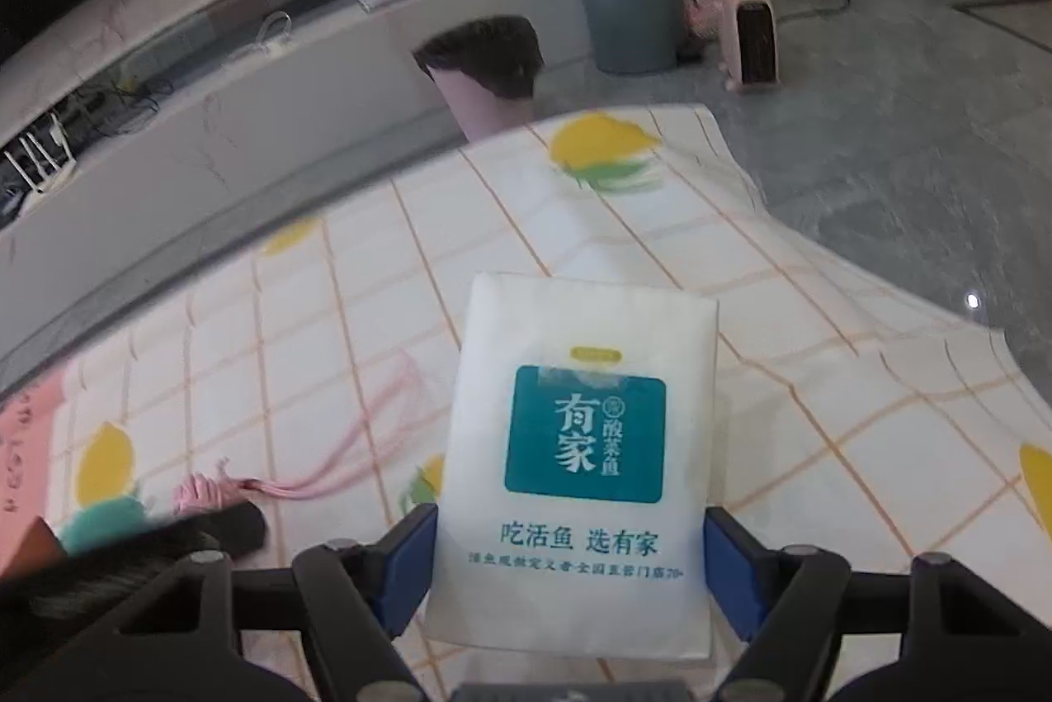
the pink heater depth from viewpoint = 109.2 cm
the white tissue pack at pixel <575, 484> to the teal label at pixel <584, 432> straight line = 1.2 cm
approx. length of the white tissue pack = 9.1 cm
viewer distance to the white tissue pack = 13.6 cm
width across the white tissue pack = 6.0 cm
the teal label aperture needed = 3.5 cm
